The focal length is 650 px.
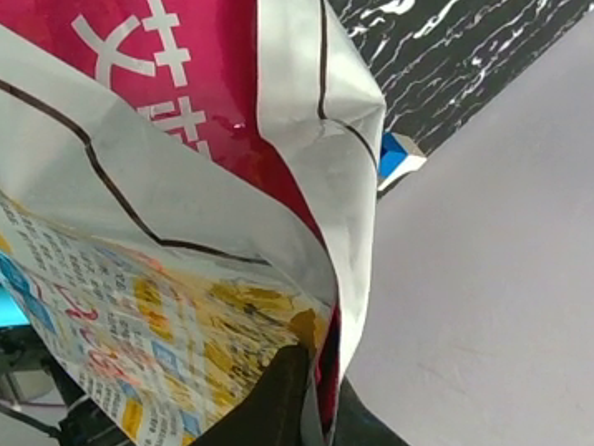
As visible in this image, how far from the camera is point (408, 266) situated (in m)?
0.753

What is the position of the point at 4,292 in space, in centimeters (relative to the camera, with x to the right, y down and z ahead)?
(-21.9, 5.2, 48.7)

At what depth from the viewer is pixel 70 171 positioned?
0.446ft

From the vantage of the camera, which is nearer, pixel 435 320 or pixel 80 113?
pixel 80 113

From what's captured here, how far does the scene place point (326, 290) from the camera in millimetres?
118

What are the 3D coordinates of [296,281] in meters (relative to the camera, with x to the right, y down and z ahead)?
(0.000, 0.011, 0.122)

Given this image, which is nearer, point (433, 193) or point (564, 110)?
point (564, 110)

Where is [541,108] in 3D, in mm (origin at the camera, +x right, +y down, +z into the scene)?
(266, -124, 710)

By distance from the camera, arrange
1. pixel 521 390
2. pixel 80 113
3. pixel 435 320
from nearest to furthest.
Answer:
1. pixel 80 113
2. pixel 521 390
3. pixel 435 320

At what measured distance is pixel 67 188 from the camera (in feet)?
0.452

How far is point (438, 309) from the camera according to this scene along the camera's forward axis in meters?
0.729

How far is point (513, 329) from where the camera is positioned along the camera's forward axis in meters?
0.688

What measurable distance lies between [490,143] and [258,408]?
2.227 feet

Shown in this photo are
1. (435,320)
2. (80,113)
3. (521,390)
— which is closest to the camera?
(80,113)

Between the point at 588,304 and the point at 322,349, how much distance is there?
621mm

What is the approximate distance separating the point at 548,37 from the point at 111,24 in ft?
2.038

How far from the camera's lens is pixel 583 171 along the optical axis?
2.232ft

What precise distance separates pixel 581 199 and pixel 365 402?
1.084ft

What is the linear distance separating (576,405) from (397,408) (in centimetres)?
19.6

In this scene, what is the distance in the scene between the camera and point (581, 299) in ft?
2.169

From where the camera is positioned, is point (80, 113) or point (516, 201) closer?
point (80, 113)

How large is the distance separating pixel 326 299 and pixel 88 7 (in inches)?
3.10

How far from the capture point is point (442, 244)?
0.739 m
